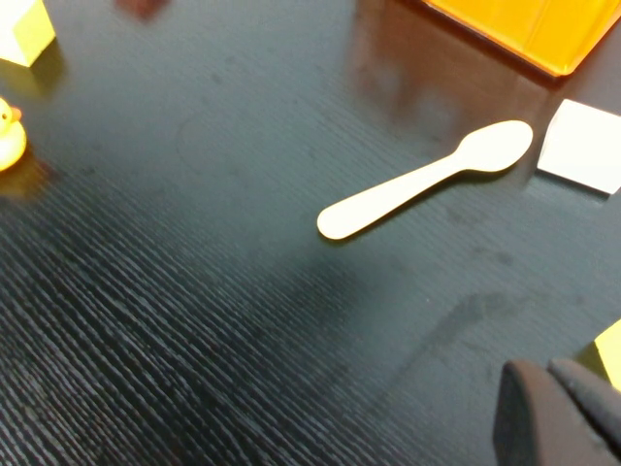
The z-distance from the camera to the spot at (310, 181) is 39.3 cm.
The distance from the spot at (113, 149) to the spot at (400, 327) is 21.9 cm.
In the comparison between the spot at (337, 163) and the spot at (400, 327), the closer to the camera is the spot at (400, 327).
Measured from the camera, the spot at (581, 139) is 39.5 cm away.
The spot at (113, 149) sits 39.1 cm from the camera.
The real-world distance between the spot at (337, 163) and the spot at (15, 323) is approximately 22.0 cm.
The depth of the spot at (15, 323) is 32.9 cm.
